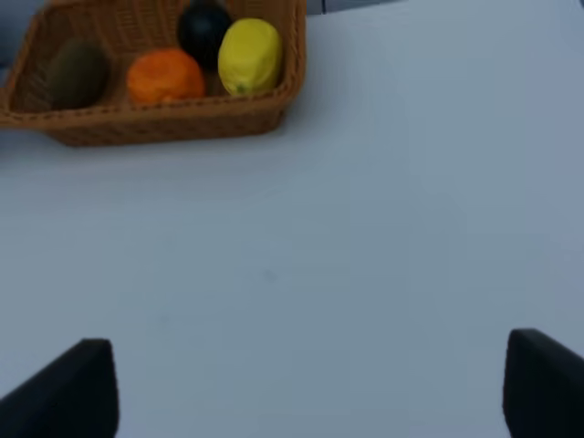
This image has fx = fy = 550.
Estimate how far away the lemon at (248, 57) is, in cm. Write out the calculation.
Actual span ≈ 6.0 cm
Edge pixels: (219, 57), (281, 57)
Span in pixels = 281 - 219 = 62 px
Depth = focal length × actual span / span in pixels = 550 × 6.0 / 62 = 53.2 cm
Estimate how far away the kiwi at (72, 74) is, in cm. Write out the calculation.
Actual span ≈ 6.5 cm
Edge pixels: (46, 74), (109, 74)
Span in pixels = 109 - 46 = 63 px
Depth = focal length × actual span / span in pixels = 550 × 6.5 / 63 = 56.7 cm
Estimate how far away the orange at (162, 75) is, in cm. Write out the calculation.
Actual span ≈ 7.1 cm
Edge pixels: (127, 80), (200, 70)
Span in pixels = √((200 - 127)² + (80 - 70)²) = 74 px
Depth = focal length × actual span / span in pixels = 550 × 7.1 / 74 = 52.8 cm
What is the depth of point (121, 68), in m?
0.65
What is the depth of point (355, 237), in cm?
47.1
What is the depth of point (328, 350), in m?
0.41
